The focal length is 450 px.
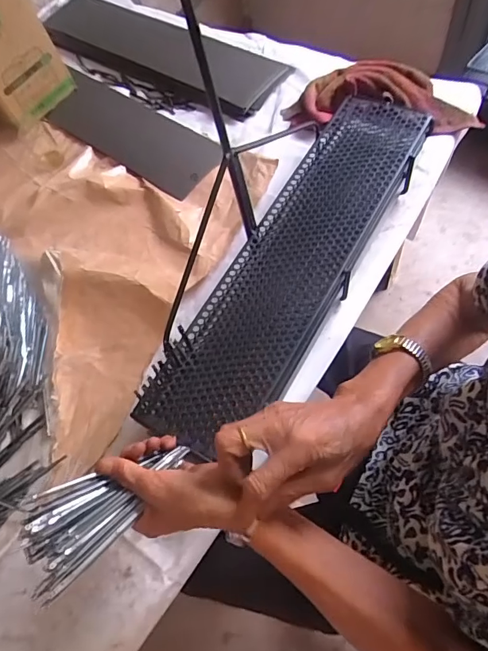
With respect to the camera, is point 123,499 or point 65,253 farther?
point 65,253

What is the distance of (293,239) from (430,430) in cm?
31.2

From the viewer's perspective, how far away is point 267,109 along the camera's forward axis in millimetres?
873

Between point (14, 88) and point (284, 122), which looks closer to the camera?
point (284, 122)

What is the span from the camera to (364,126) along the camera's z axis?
2.341 ft

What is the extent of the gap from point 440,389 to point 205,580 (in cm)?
41.9

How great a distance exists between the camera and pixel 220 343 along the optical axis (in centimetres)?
59.5

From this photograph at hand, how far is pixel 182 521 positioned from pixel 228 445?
87mm

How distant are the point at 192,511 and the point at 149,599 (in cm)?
25.2

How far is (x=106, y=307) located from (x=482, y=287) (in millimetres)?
534

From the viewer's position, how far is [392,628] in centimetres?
36.4

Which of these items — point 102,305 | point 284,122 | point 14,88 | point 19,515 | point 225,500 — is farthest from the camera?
point 14,88

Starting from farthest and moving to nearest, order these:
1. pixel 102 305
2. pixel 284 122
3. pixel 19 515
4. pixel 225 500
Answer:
1. pixel 284 122
2. pixel 102 305
3. pixel 19 515
4. pixel 225 500

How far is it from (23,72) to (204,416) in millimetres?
820

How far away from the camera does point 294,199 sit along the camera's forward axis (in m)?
0.68

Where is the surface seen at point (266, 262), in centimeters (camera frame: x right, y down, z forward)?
(3.1, -8.9, 63.6)

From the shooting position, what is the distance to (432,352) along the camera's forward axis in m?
0.45

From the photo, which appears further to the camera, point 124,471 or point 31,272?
point 31,272

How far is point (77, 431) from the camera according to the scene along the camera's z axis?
2.163ft

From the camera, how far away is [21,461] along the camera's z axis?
647mm

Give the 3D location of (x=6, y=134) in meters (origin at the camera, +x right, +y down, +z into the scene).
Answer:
(-0.530, -0.426, 1.012)

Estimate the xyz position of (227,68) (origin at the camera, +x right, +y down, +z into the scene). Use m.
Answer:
(-0.038, -0.577, 1.017)

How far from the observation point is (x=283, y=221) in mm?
662
